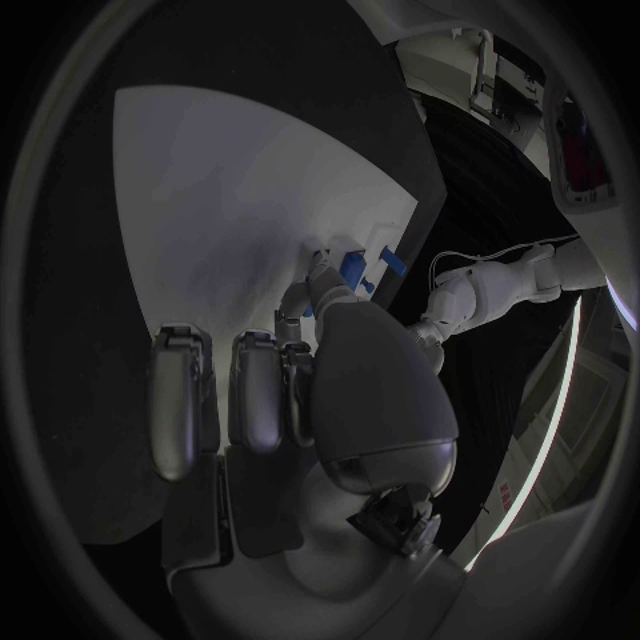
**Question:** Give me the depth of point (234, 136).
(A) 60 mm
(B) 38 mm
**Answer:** A

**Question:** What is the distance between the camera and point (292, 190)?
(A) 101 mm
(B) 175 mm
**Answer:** A

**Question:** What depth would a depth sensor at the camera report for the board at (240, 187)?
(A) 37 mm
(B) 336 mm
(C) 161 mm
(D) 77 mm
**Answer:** D

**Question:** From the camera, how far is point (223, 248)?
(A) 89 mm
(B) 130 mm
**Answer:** A

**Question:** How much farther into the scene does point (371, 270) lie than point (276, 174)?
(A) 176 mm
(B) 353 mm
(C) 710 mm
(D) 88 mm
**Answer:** A

